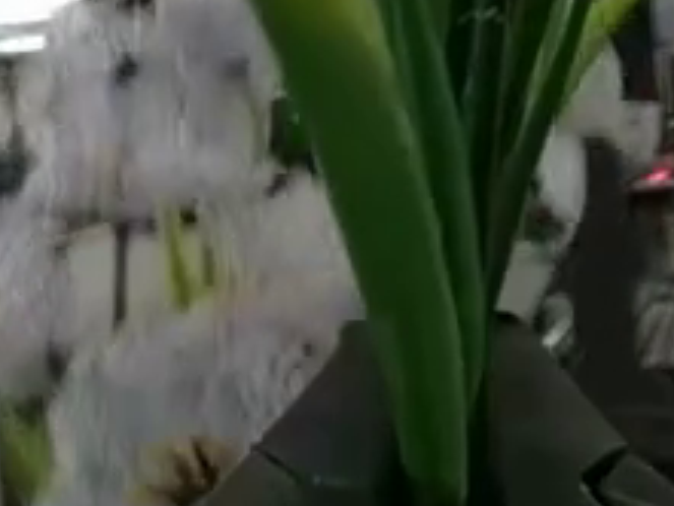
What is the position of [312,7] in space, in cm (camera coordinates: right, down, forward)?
(-0.2, -1.6, 6.3)

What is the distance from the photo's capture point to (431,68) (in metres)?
0.085

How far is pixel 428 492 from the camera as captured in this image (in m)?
0.082

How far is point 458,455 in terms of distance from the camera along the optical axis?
8.0 cm

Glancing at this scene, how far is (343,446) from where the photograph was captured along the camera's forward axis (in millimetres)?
76

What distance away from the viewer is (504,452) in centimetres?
7.6

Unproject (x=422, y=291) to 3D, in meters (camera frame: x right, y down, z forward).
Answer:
(0.006, 0.003, 0.075)

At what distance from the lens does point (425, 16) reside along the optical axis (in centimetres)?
8.4

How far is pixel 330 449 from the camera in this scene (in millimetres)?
75

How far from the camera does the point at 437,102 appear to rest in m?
0.086

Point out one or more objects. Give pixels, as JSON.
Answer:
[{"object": "white blossom spray", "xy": [111, 321]}]
